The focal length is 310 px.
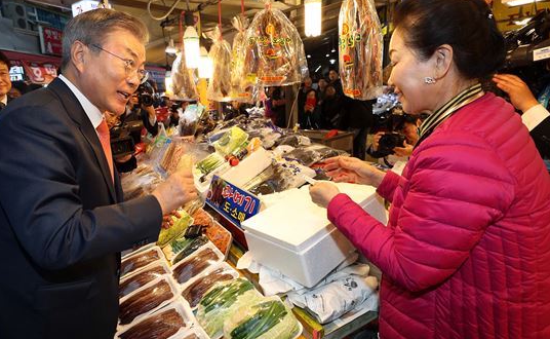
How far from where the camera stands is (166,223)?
7.31 ft

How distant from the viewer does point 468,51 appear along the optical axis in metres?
0.99

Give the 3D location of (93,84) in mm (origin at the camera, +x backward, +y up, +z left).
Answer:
(-1221, 348, 746)

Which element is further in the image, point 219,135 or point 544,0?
point 544,0

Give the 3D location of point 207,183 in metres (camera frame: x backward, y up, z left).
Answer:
(-2.31, -0.10, 0.51)

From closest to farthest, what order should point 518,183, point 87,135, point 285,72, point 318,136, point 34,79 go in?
point 518,183
point 87,135
point 285,72
point 318,136
point 34,79

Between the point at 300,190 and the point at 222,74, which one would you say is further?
the point at 222,74

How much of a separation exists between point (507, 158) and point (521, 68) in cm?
160

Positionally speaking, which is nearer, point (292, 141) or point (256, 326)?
point (256, 326)

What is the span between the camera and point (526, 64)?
5.87ft

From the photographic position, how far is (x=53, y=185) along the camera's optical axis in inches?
36.3

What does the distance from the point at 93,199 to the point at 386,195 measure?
1.30 metres

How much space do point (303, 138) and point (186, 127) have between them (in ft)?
4.84

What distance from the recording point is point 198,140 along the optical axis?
3.42 meters

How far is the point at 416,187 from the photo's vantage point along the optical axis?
974 mm

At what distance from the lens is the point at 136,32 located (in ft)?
4.23

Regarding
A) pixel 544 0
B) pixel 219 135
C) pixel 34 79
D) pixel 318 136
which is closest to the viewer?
pixel 219 135

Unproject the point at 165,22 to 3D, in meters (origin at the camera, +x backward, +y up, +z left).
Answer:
(-5.83, 2.86, 2.13)

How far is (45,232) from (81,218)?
4.0 inches

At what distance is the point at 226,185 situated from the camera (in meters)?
2.03

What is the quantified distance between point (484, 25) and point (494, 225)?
617 millimetres

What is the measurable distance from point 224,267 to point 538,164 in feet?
4.82

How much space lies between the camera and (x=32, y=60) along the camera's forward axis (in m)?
11.0
